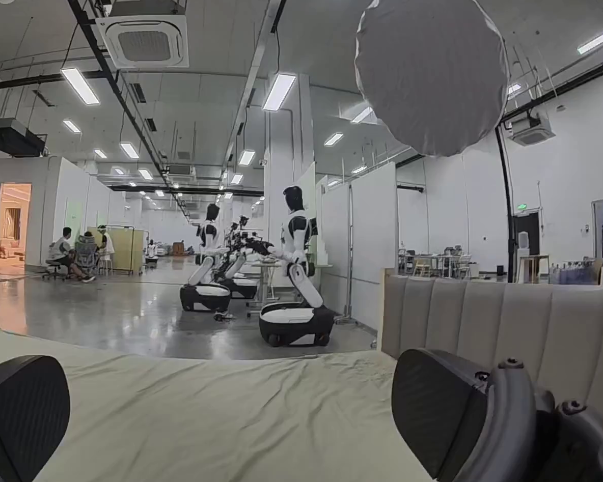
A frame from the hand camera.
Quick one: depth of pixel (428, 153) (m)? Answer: About 1.34 metres.
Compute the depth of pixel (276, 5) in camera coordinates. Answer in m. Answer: About 3.21 metres.
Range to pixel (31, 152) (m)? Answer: About 4.91 metres.
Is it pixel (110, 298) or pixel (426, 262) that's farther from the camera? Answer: Pixel (426, 262).
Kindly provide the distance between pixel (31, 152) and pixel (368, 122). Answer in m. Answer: About 9.95 metres.
